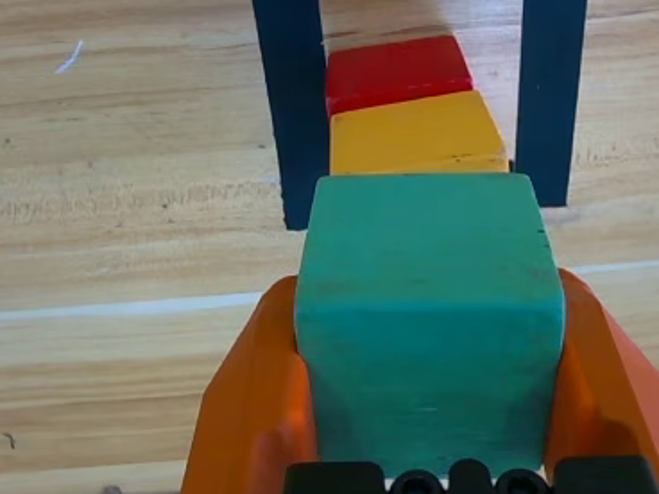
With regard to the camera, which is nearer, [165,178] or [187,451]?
[165,178]

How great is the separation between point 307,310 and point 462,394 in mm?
30

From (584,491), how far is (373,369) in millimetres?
45

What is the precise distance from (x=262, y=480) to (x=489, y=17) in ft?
0.559

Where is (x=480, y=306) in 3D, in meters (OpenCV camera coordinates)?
(0.023, 0.009, 0.106)

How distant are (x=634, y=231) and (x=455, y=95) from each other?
0.116 meters

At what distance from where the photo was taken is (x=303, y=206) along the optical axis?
0.834 ft

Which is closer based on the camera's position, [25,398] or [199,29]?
[199,29]

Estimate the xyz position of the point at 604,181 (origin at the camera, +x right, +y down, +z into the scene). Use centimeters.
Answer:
(9.9, -2.3, 24.7)

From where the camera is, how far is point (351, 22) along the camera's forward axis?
218 millimetres

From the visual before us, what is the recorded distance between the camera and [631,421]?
9.4cm

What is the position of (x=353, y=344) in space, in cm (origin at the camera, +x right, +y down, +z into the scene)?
(0.4, 1.5, 11.1)

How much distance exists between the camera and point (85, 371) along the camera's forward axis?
29.8 cm

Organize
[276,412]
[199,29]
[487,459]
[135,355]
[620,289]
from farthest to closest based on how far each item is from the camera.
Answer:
[135,355] → [620,289] → [199,29] → [487,459] → [276,412]

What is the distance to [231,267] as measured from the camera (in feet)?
0.882

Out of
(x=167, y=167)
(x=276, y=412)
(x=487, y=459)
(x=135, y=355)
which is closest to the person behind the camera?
(x=276, y=412)

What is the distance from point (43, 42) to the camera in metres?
0.224

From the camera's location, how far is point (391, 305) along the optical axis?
4.23 inches

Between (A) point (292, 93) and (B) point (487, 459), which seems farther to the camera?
(A) point (292, 93)

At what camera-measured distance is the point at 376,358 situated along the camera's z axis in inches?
4.40

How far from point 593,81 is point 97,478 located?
27.7 centimetres

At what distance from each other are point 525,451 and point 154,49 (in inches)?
6.58

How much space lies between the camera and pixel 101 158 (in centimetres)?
24.5
